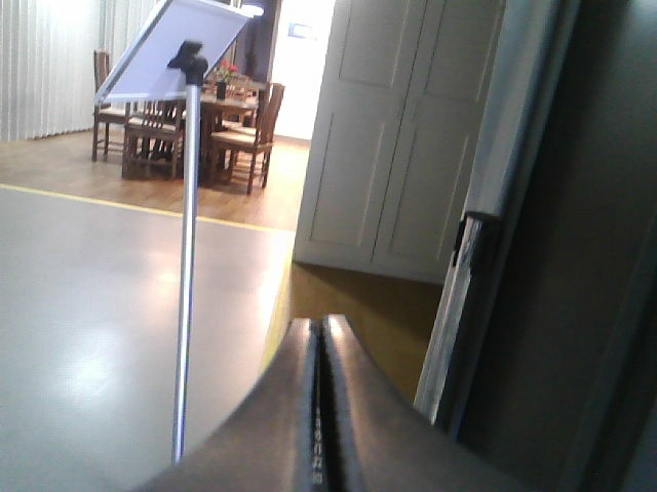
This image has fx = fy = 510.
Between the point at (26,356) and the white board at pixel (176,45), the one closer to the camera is the white board at pixel (176,45).
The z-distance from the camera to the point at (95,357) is 6ft.
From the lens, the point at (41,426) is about 5ft away.
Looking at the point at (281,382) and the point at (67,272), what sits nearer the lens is the point at (281,382).
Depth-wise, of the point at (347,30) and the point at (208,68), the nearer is the point at (208,68).
